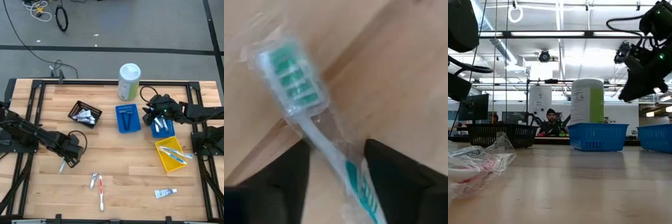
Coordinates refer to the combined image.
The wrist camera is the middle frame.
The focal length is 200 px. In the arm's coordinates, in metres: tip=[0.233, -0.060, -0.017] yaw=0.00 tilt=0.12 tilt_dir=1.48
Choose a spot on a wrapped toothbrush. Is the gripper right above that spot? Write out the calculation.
Wrapped toothbrush: pixel (307, 102)
Spot straight below the gripper: (340, 148)
Error right in the picture ≈ -0.016 m
Error up in the picture ≈ 0.028 m
Picture right, in the arm's axes = (cos(yaw), sin(yaw)) = (cos(0.00), sin(0.00)) = (1.000, 0.000)
Picture up, in the arm's axes = (-sin(yaw), cos(yaw)) = (0.000, 1.000)
Move = error right · picture right + error up · picture up = -0.016 · (1.000, 0.000) + 0.028 · (0.000, 1.000) = (-0.016, 0.028) m
New position = tip + move = (0.233, -0.060) + (-0.016, 0.028) = (0.217, -0.032) m
Distance to move = √((-0.016)² + 0.028²) = 0.032 m
Lined up (within 0.02 m)? 0.032 ≥ 0.02, so no
